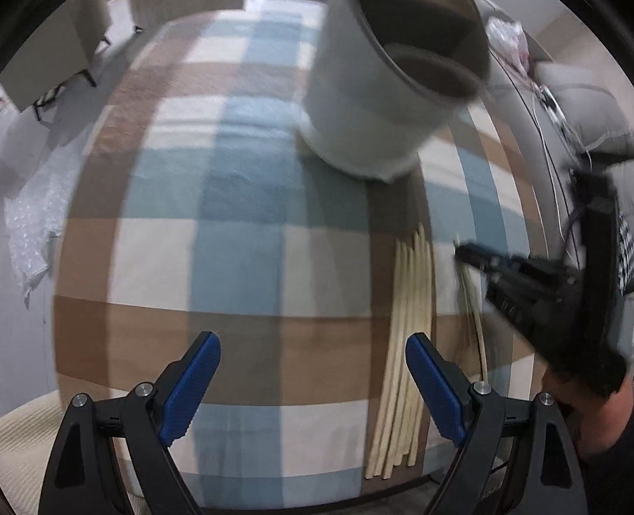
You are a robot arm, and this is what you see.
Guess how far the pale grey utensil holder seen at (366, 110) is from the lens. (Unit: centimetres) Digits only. 13.0
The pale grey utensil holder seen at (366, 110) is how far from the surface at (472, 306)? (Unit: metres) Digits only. 0.194
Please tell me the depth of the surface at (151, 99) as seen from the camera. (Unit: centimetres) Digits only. 17.5
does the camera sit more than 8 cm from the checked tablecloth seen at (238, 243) yes
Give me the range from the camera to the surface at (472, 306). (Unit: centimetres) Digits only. 21.0
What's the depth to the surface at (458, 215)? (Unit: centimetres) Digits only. 22.9
